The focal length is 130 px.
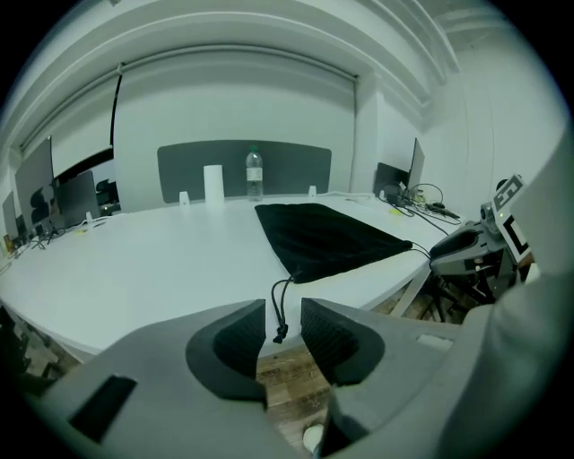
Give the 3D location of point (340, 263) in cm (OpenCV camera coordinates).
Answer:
(6.7, 4.1, 16.3)

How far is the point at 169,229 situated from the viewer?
277 mm

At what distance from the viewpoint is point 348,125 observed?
34.22 inches

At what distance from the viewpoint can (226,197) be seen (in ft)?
1.827

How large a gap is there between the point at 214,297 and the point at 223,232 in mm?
169

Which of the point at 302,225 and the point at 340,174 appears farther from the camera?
the point at 340,174

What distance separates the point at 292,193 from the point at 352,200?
322 mm

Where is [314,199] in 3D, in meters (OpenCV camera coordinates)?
(0.130, -0.151, 0.639)

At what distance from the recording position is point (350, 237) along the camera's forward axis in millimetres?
241

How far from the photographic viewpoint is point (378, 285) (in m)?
0.141

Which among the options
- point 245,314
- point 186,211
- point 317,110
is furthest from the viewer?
point 317,110

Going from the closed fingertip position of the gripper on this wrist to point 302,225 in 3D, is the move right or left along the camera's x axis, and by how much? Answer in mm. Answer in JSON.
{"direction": "right", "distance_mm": 25}

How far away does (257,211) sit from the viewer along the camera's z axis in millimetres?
377

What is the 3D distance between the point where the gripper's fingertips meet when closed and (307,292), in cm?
3.8

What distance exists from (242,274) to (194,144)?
573mm

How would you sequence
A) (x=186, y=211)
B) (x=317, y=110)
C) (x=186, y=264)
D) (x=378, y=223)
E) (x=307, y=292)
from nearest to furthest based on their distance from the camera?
(x=307, y=292)
(x=186, y=264)
(x=378, y=223)
(x=186, y=211)
(x=317, y=110)

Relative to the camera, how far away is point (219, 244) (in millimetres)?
226

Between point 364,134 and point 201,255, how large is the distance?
4.163ft

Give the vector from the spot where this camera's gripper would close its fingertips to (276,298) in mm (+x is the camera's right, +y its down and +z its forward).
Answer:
(-19, 16, 21)

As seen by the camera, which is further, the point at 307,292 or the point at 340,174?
the point at 340,174

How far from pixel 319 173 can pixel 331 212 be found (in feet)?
1.188

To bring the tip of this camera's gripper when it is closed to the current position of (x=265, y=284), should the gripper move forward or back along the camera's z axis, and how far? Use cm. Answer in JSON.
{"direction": "forward", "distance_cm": 3.8}

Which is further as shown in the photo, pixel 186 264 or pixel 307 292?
pixel 186 264

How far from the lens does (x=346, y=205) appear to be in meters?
0.545

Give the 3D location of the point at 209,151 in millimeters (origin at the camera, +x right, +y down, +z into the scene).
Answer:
(-314, -318, 459)

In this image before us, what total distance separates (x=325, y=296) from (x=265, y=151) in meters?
0.590

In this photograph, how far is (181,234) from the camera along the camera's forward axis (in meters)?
0.254
